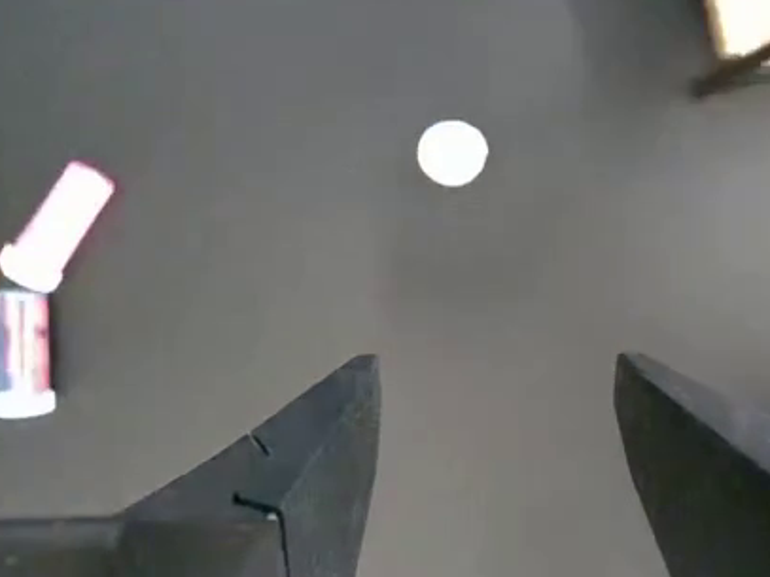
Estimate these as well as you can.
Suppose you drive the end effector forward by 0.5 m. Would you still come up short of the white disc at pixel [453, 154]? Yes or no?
no
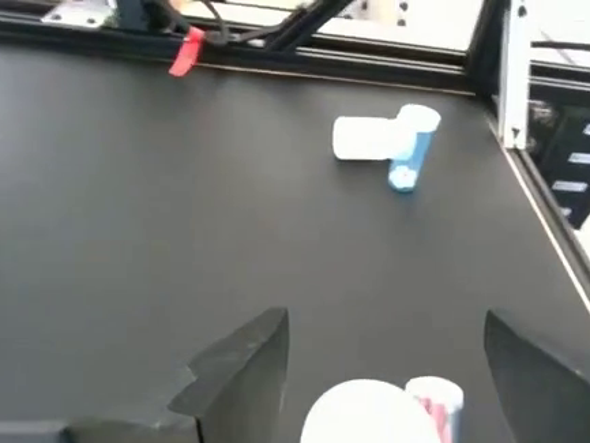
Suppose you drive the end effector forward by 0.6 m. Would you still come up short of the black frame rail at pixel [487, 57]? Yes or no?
no
